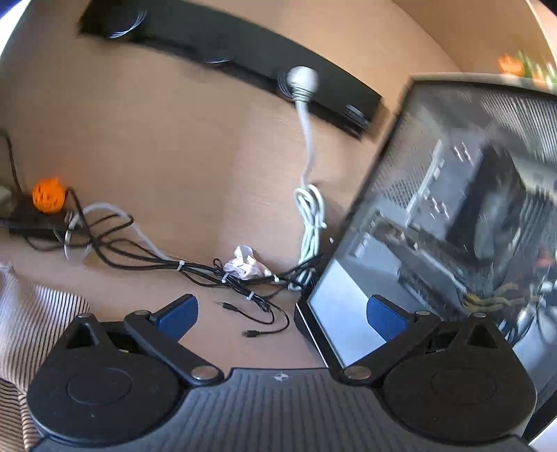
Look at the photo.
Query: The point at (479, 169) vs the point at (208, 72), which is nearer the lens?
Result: the point at (479, 169)
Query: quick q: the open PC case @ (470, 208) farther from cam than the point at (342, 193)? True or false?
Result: false
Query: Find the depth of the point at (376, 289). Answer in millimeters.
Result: 330 millimetres
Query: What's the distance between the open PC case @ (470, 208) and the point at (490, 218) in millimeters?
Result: 25 millimetres
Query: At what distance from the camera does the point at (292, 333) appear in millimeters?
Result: 369 millimetres
